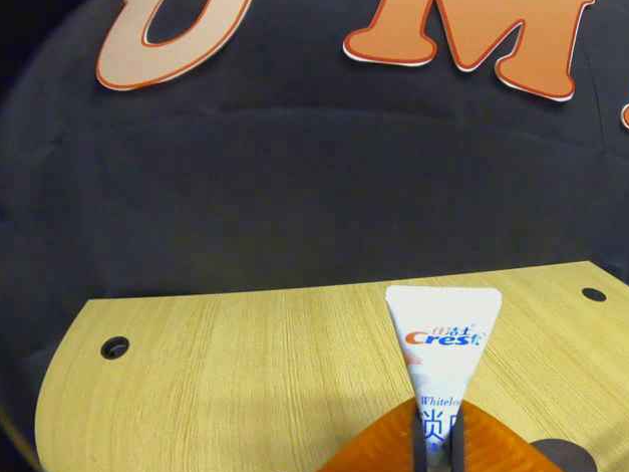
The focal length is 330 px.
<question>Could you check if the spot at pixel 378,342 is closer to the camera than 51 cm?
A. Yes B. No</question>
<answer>A.</answer>
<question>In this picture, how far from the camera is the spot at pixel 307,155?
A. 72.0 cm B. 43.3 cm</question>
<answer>B.</answer>
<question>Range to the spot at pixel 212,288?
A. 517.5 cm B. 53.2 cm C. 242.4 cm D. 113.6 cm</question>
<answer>B.</answer>
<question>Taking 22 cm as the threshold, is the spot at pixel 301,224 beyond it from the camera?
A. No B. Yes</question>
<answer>B.</answer>
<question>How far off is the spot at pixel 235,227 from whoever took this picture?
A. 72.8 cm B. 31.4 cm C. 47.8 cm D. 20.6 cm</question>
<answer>C.</answer>
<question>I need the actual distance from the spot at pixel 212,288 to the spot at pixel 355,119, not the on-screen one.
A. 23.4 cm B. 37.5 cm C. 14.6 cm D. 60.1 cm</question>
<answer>B.</answer>
